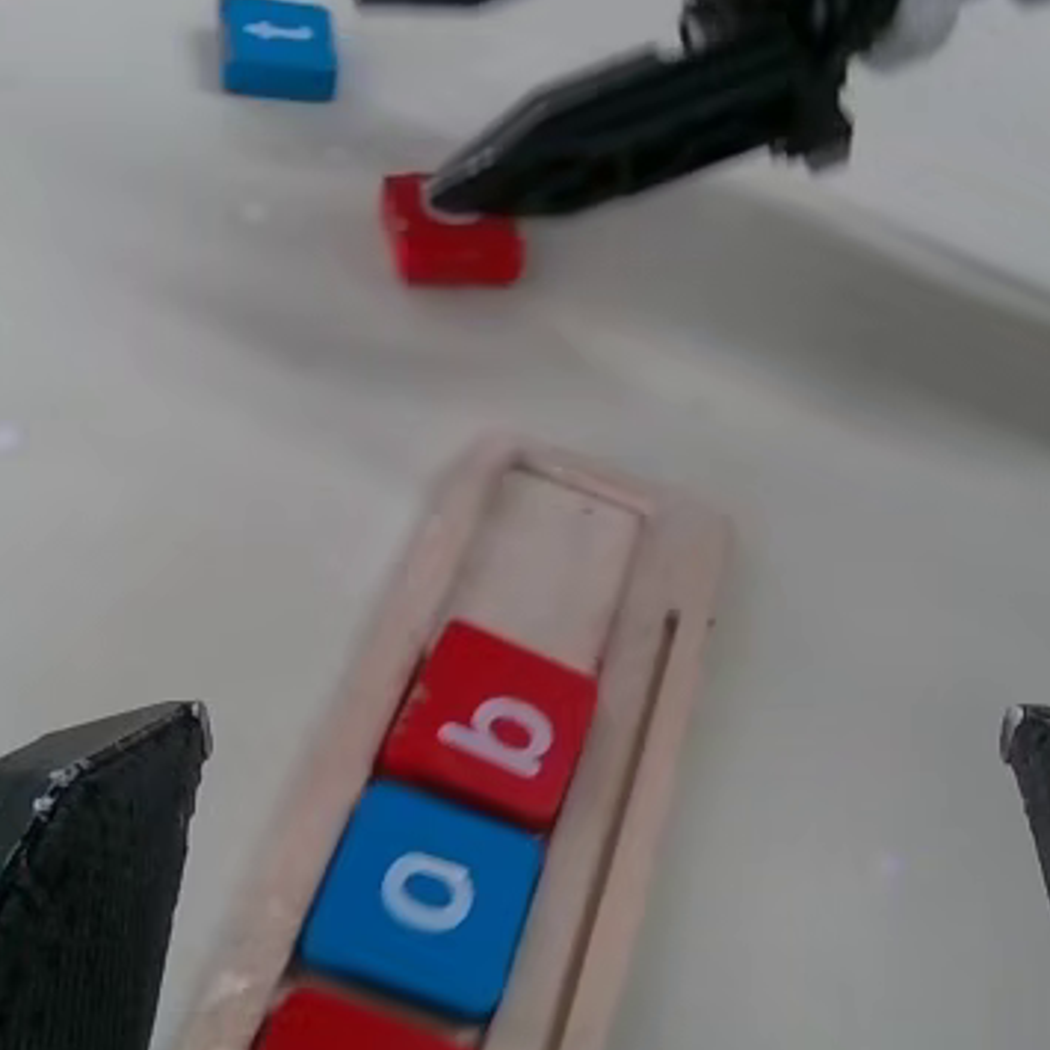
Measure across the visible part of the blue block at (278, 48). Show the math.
True span ~ 2.8 cm
Opposite edges: (221, 42), (335, 55)
Apparent span = sqrt((335 - 221)**2 + (55 - 42)**2) = 115 px
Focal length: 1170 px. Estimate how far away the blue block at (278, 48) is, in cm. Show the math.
Depth = focal length * true span / apparent span = 1170 * 2.8 / 115 = 28.5 cm
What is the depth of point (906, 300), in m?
0.305
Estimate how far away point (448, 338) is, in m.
0.255
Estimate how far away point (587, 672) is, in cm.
21.3
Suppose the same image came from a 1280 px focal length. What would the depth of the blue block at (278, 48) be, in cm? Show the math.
Depth = focal length * true span / apparent span = 1280 * 2.8 / 115 = 31.2 cm
